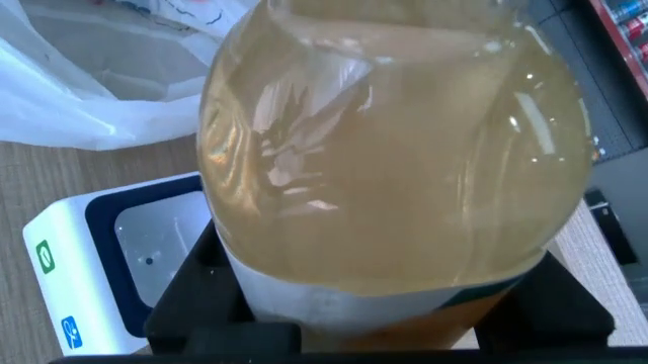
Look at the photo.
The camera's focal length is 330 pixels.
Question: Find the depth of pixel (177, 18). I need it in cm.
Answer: 36.1cm.

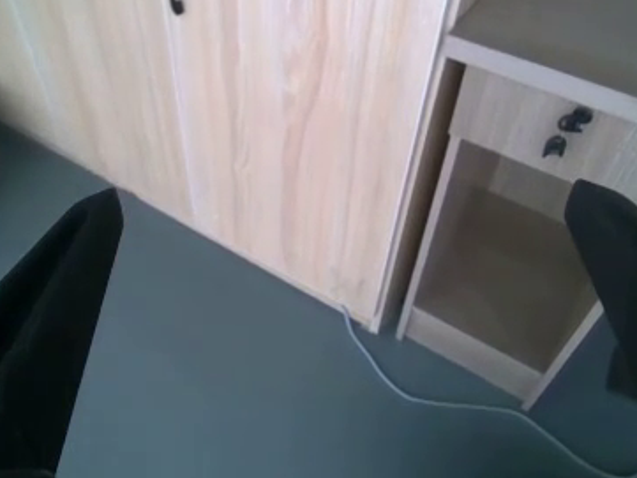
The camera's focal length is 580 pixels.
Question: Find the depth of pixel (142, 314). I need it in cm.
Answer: 112.8cm.

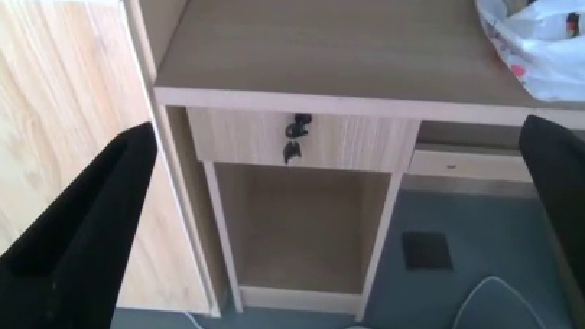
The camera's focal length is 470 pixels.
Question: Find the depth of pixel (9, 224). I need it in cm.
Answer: 75.7cm.

